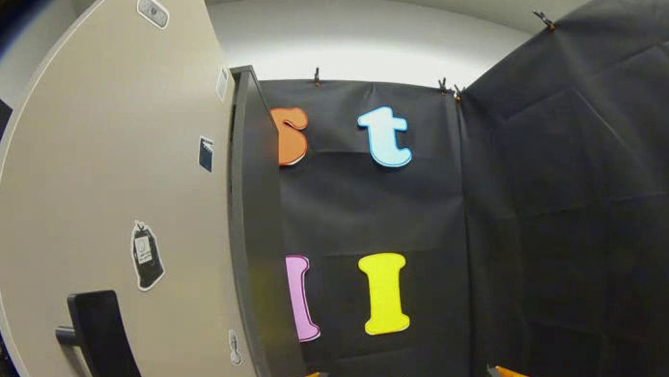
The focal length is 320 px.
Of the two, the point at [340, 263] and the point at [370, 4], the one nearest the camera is the point at [340, 263].
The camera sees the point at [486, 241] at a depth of 1.014 metres.
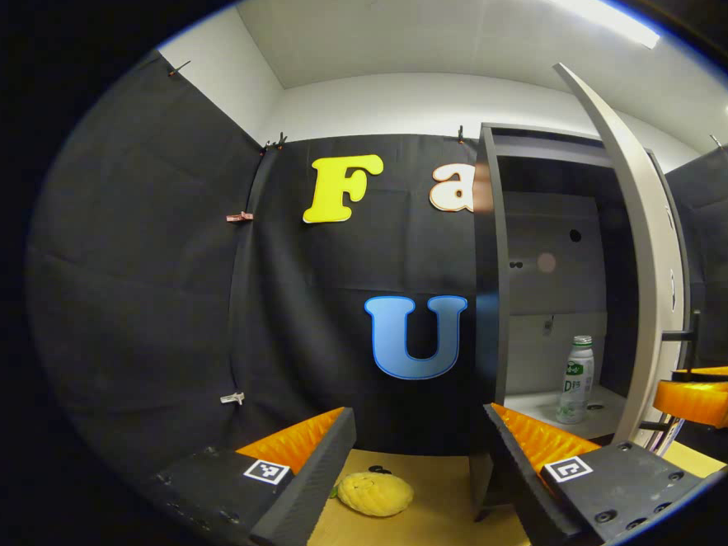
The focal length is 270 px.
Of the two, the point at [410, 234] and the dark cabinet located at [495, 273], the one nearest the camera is the dark cabinet located at [495, 273].
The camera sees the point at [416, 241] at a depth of 0.796 metres.
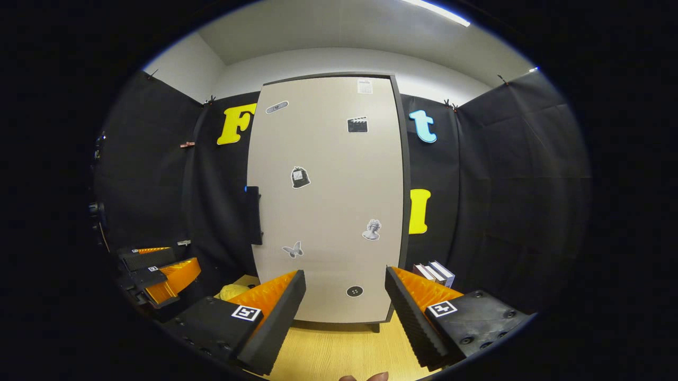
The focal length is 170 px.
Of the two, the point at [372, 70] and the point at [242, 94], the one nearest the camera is the point at [242, 94].
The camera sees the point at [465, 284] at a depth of 0.746 metres.
